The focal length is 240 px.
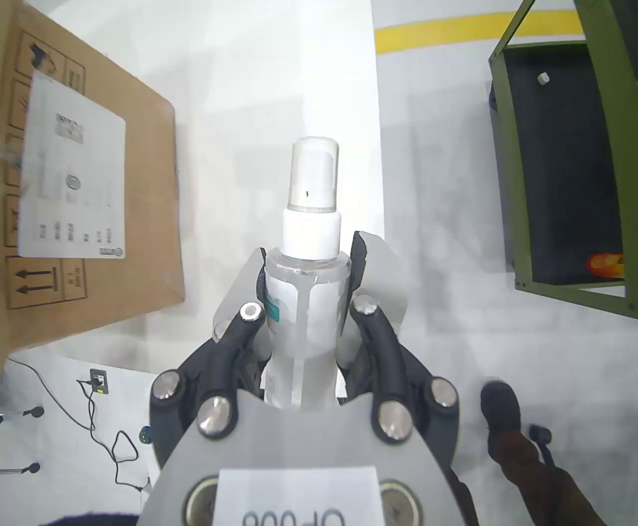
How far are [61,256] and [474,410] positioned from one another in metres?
1.045

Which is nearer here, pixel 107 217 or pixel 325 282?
pixel 325 282

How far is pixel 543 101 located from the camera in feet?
1.896

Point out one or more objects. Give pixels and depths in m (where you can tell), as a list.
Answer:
- green-framed bin [573,294]
- small spray bottle [311,208]: 0.096 m

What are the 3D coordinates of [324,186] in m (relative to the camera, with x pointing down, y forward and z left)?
(-0.027, 0.095, -0.006)

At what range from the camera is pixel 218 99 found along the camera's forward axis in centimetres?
25.9

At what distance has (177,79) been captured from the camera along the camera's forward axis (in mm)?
271

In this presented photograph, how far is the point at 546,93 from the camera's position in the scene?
1.885 feet

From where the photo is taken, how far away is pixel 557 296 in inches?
19.03

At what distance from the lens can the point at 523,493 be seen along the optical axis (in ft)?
1.642

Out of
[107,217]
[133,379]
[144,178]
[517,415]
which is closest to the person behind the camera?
[107,217]

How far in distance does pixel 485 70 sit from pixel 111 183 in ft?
3.462

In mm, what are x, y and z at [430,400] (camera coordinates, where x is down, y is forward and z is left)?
(40, 64, -33)

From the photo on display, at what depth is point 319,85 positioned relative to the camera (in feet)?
0.758

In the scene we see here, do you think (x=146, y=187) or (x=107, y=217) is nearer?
(x=107, y=217)

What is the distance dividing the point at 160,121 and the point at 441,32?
3.257 feet

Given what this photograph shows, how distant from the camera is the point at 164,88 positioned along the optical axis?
276mm

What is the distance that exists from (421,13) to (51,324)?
3.974 ft
